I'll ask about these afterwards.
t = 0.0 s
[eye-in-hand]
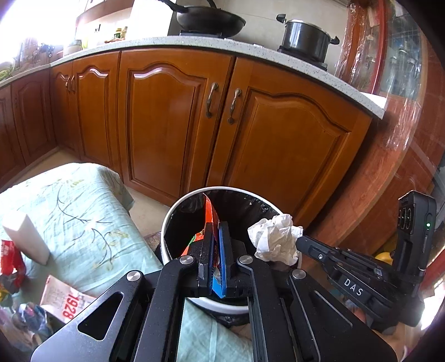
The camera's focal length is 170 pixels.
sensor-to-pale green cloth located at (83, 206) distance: 22.4 centimeters
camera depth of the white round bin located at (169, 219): 22.0 centimeters
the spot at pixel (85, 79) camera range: 55.7 centimeters
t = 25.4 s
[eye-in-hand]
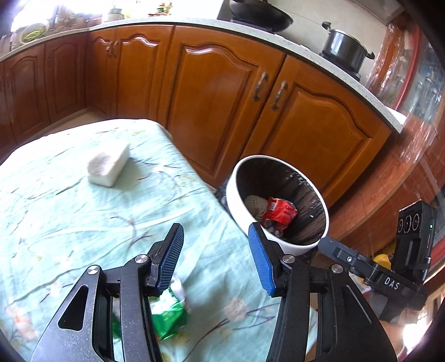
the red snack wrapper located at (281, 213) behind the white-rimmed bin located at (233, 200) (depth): 7.9 centimeters
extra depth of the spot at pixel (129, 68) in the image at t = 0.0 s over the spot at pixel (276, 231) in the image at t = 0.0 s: 30.1 centimeters
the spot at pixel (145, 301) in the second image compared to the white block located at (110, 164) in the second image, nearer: The spot at pixel (145, 301) in the second image
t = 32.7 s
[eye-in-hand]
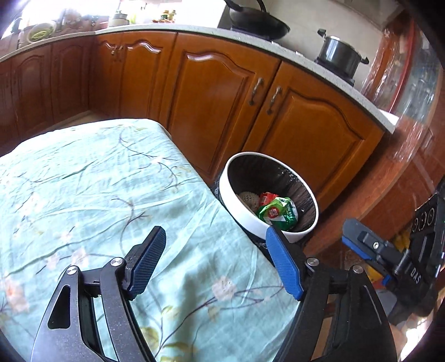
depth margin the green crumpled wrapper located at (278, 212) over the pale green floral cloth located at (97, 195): 12.4 centimeters
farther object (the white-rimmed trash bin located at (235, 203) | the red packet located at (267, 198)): The red packet
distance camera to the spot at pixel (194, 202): 25.2 centimeters
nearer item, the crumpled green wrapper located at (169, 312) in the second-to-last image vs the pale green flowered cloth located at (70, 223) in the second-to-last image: The crumpled green wrapper
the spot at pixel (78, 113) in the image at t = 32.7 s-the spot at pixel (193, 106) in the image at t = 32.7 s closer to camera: The spot at pixel (193, 106) in the image at t = 32.7 s
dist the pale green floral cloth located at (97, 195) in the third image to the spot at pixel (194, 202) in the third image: 14.7 centimeters
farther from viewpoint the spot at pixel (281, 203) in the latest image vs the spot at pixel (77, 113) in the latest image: The spot at pixel (77, 113) in the latest image
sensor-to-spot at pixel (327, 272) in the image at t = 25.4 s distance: 6.6 centimeters
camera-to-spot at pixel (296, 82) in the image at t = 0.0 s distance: 36.8 centimeters
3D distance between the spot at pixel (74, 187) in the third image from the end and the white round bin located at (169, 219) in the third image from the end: 20.6 centimeters
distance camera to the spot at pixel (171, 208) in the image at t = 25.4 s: 22.8 centimeters
